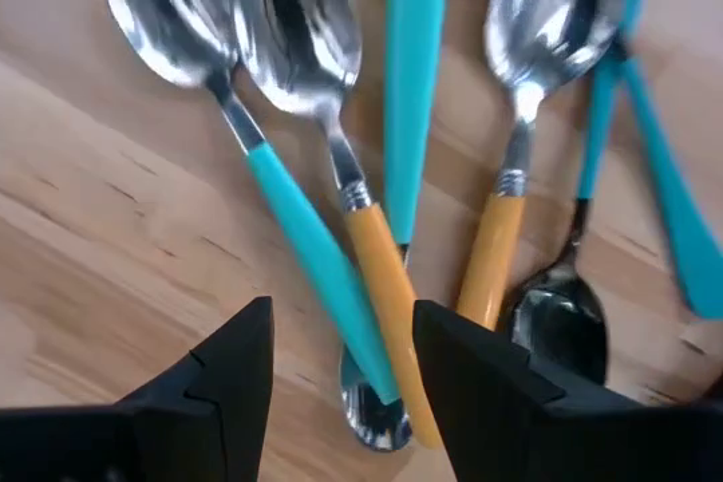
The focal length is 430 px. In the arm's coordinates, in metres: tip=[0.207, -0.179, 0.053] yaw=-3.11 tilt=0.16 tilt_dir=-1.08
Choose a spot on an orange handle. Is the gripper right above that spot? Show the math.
Orange handle: pixel (387, 280)
Going straight down, the gripper lands at: (353, 266)
Error right in the image ≈ 0.011 m
Error up in the image ≈ -0.002 m
Image right, in the arm's axes = (cos(yaw), sin(yaw)) = (cos(-3.11), sin(-3.11)) = (-1.000, -0.032)
Image up, in the arm's axes = (-sin(yaw), cos(yaw)) = (0.032, -1.000)
Move = error right × image right + error up × image up = 0.011 × (-1.000, -0.032) + (-0.002) × (0.032, -1.000) = (-0.011, 0.002) m
Target = tip + move = (0.207, -0.179) + (-0.011, 0.002) = (0.196, -0.177) m
Length of the move = √((-0.011)² + 0.002²) = 0.011 m
Lined up (within 0.02 m)? 0.011 < 0.02, so yes
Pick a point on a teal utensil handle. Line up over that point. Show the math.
Teal utensil handle: pixel (405, 42)
Going straight down, the gripper lands at: (353, 266)
Error right in the image ≈ 0.014 m
Error up in the image ≈ 0.074 m
Image right, in the arm's axes = (cos(yaw), sin(yaw)) = (cos(-3.11), sin(-3.11)) = (-1.000, -0.032)
Image up, in the arm's axes = (-sin(yaw), cos(yaw)) = (0.032, -1.000)
Move = error right × image right + error up × image up = 0.014 × (-1.000, -0.032) + 0.074 × (0.032, -1.000) = (-0.012, -0.074) m
Target = tip + move = (0.207, -0.179) + (-0.012, -0.074) = (0.195, -0.253) m
Length of the move = √((-0.012)² + (-0.074)²) = 0.075 m
Lined up already (within 0.02 m)? 0.075 ≥ 0.02, so no
